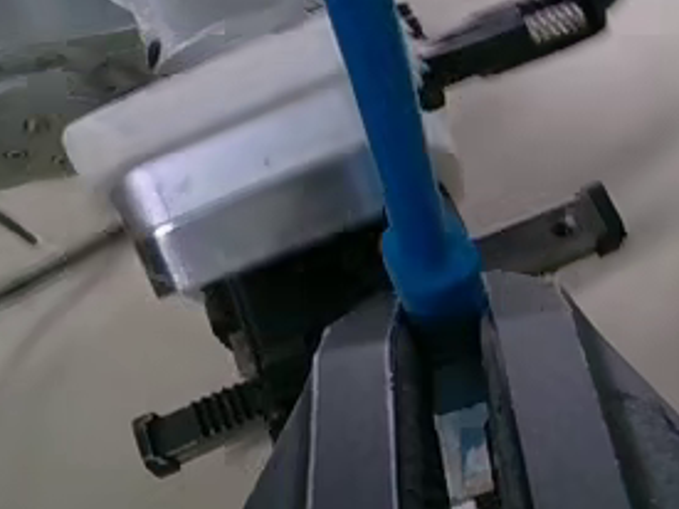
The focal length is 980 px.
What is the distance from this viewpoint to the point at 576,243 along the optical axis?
23.3 cm

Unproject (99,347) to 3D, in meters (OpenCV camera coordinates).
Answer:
(-0.074, 0.029, 0.303)

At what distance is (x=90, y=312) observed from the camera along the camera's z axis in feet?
1.024

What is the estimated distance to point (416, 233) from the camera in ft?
0.283

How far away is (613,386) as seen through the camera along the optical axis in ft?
0.242

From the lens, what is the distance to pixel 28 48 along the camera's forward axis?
21.5cm

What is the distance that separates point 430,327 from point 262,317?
0.101 meters

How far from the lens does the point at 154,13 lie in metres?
0.205

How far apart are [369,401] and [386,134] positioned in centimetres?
2.2

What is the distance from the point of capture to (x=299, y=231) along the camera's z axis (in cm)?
14.7

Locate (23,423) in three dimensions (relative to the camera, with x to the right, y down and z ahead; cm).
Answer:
(-9.6, 5.2, 29.9)

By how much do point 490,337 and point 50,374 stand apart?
0.246 metres

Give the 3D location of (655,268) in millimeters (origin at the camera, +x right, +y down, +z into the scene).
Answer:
(76, 3, 232)

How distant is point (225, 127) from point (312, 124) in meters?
0.013

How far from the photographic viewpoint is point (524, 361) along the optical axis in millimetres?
77

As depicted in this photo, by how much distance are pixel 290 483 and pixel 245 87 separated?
8.9 cm

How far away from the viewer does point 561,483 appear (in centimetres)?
6.7
